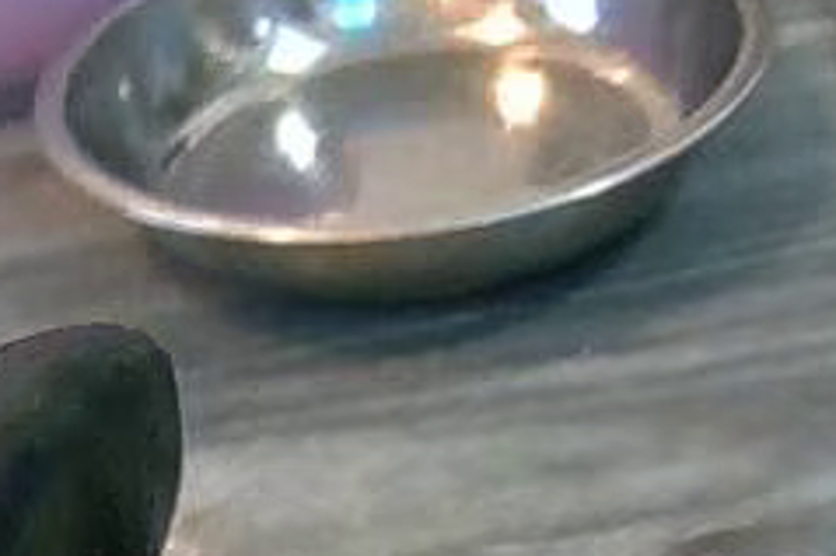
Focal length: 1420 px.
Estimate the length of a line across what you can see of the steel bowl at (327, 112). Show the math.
Physical span ≈ 12.4 cm
Opposite edges: (44, 137), (759, 74)
Span in pixels = √((759 - 44)² + (137 - 74)²) = 718 px
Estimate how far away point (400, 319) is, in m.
0.240
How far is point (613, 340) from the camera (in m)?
0.230
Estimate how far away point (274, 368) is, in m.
0.233
